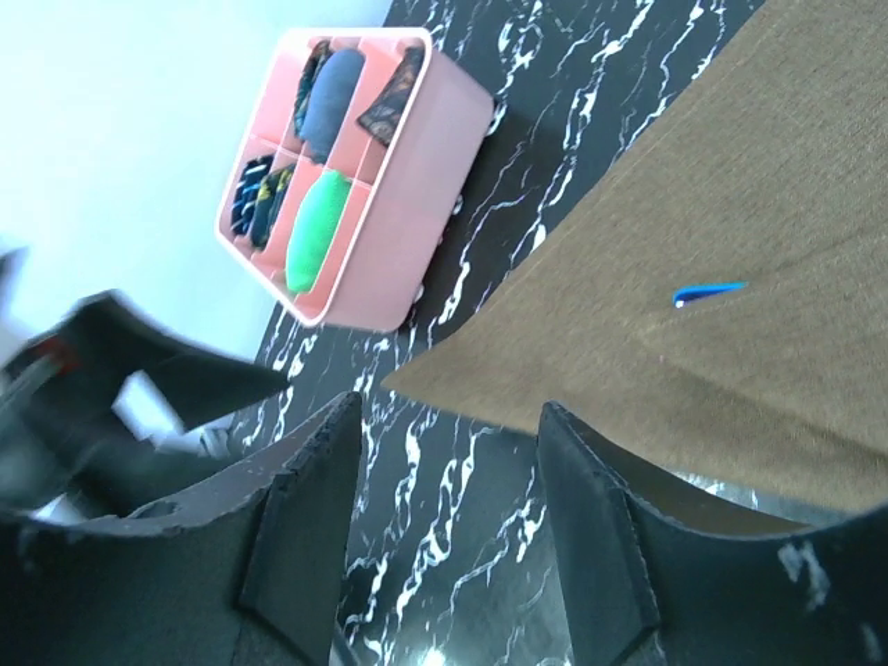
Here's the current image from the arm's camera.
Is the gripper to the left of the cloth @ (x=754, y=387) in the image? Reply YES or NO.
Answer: YES.
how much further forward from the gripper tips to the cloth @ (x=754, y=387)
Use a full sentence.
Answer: For the fingertips to be even with the cloth @ (x=754, y=387), the arm must advance 7.0 cm.
